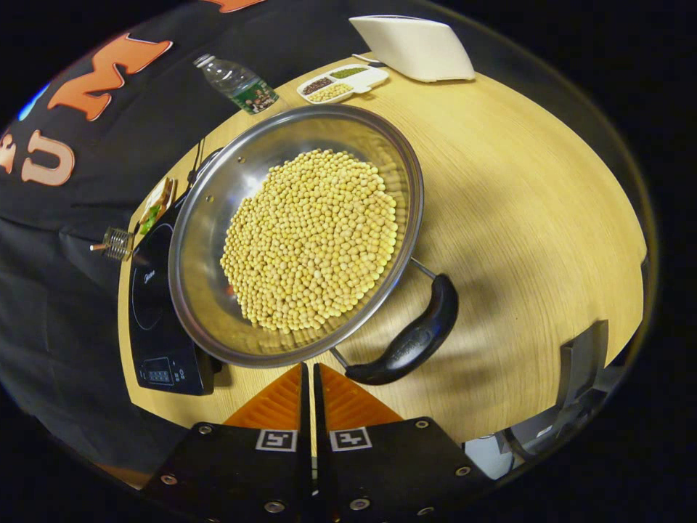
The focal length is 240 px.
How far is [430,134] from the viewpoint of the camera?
19.5 centimetres

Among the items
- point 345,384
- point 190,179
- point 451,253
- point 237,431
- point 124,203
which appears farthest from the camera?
point 124,203

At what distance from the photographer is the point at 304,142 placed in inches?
7.92

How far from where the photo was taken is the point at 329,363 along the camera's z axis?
17.6 centimetres

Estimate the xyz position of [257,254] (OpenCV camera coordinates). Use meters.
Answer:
(-0.085, -0.008, 0.205)

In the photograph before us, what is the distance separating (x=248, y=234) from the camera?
21.6cm

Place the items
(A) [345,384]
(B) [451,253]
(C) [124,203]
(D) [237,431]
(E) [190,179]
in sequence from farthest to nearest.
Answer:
(C) [124,203] > (E) [190,179] > (B) [451,253] > (A) [345,384] > (D) [237,431]

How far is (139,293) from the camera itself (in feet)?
0.823

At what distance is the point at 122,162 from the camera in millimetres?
354

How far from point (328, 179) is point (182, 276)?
17.6 cm

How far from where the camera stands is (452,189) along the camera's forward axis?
0.568ft

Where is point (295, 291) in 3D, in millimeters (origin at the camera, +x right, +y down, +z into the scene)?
(-42, 28, 181)

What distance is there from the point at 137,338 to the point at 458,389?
0.414 meters

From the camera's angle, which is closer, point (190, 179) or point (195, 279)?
point (195, 279)

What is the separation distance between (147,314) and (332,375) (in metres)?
0.291

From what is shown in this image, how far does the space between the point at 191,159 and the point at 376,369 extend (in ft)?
2.062

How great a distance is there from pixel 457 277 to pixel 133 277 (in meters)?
0.467

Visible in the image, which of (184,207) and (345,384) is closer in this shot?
(345,384)

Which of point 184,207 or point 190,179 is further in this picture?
point 190,179

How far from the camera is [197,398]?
216 millimetres

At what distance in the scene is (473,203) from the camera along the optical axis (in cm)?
16.3

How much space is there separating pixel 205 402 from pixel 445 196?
0.382 metres

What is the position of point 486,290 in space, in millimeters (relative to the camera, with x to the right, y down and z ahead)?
(100, 22, 144)
